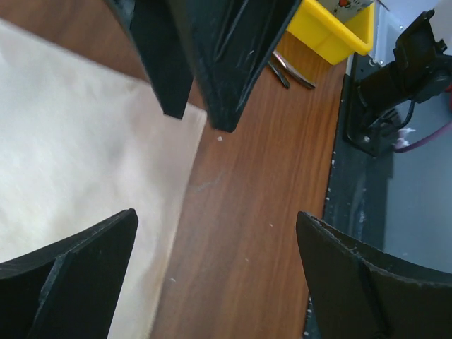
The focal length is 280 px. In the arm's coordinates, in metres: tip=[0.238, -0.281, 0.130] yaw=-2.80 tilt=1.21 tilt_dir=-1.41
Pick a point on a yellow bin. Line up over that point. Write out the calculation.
Yellow bin: pixel (335, 40)
Spot straight below the gripper: (163, 237)
Offset right in the image ≈ 0.224 m
Offset up in the image ≈ 0.291 m
Image right, in the arm's axes = (cos(yaw), sin(yaw)) = (cos(-2.80), sin(-2.80)) = (-0.942, -0.335)
Image up, in the arm's axes = (-sin(yaw), cos(yaw)) = (0.335, -0.942)
Move = offset right · image right + offset up · image up = 0.224 · (-0.942, -0.335) + 0.291 · (0.335, -0.942) = (-0.114, -0.349) m
Target = tip + move = (0.238, -0.281) + (-0.114, -0.349) = (0.124, -0.630) m
Length of the move = √((-0.114)² + (-0.349)²) = 0.367 m
Already lined up (within 0.02 m)? 0.367 ≥ 0.02, so no
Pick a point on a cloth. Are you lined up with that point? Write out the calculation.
Cloth: pixel (92, 150)
Spot straight below the gripper: (163, 237)
Offset right in the image ≈ -0.069 m
Offset up in the image ≈ 0.071 m
Image right, in the arm's axes = (cos(yaw), sin(yaw)) = (cos(-2.80), sin(-2.80)) = (-0.942, -0.335)
Image up, in the arm's axes = (-sin(yaw), cos(yaw)) = (0.335, -0.942)
Move = offset right · image right + offset up · image up = -0.069 · (-0.942, -0.335) + 0.071 · (0.335, -0.942) = (0.089, -0.044) m
Target = tip + move = (0.238, -0.281) + (0.089, -0.044) = (0.327, -0.325) m
Length of the move = √(0.089² + (-0.044)²) = 0.099 m
Lined up (within 0.02 m)? 0.099 ≥ 0.02, so no
